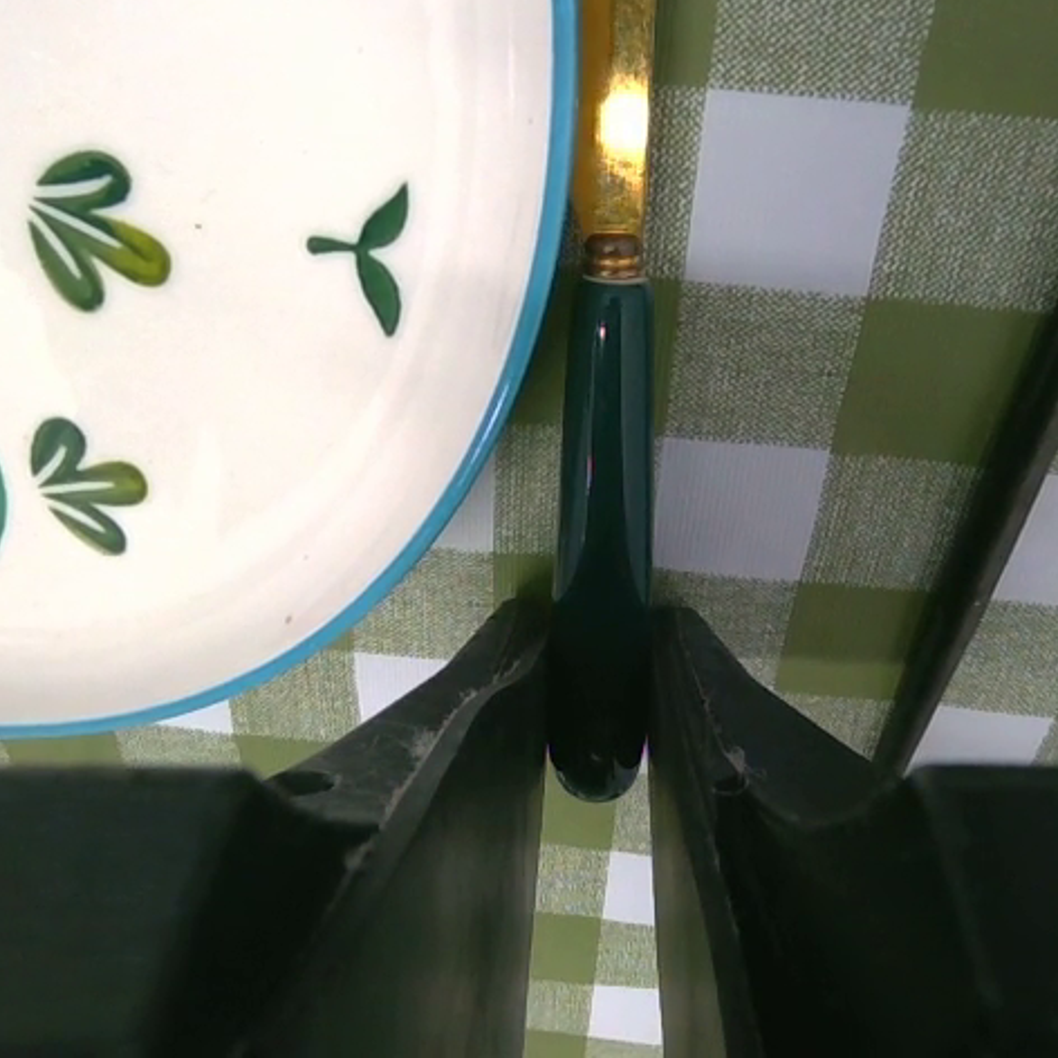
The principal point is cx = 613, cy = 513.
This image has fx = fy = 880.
how far is the dark green handle from the camera along each axis (x right, y up, z backward)? give three numbers in centimetres.
Answer: -0.1, 0.6, -11.5
